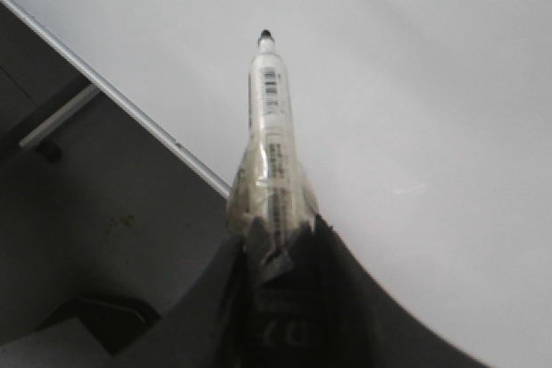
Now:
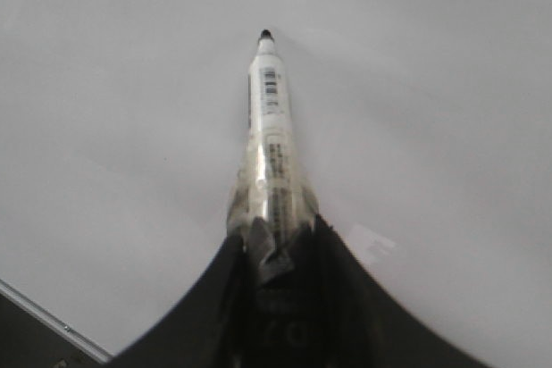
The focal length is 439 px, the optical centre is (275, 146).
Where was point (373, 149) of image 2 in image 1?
[457, 4]
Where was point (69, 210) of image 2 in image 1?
[206, 43]
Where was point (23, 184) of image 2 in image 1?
[173, 19]
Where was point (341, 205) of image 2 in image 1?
[423, 46]
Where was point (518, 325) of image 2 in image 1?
[525, 139]
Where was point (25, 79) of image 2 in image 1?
out of view
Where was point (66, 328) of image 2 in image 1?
[174, 143]
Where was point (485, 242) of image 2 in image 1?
[517, 76]
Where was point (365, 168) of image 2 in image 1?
[448, 18]
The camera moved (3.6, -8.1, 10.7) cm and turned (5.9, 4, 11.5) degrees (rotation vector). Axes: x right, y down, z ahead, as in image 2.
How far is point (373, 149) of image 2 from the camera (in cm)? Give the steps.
Same point in image 1: (457, 4)
Lens distortion: small
Corrected for the turn = (457, 4) rotated by (-5.9, -4, -11.5) degrees = (392, 27)
Disparity in y = 27 - 149 = -122 px
Pixels from centre = 27 - 146 = -119 px
Depth = (focal length × move down - pixels from centre × move ahead) / disparity = (439 × (-8.1) - (-119) × 10.7) / (-122) = (-3555.9 - (-1273.3)) / (-122) = -2282.6 / (-122) = 18.7 cm
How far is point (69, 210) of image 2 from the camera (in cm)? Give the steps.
Same point in image 1: (206, 43)
Lens distortion: small
Corrected for the turn = (206, 43) rotated by (-5.9, -4, -11.5) degrees = (161, 107)
Disparity in y = 107 - 210 = -103 px
Pixels from centre = 107 - 146 = -39 px
Depth = (focal length × move down - pixels from centre × move ahead) / disparity = (439 × (-8.1) - (-39) × 10.7) / (-103) = (-3555.9 - (-417.3)) / (-103) = -3138.6 / (-103) = 30.5 cm
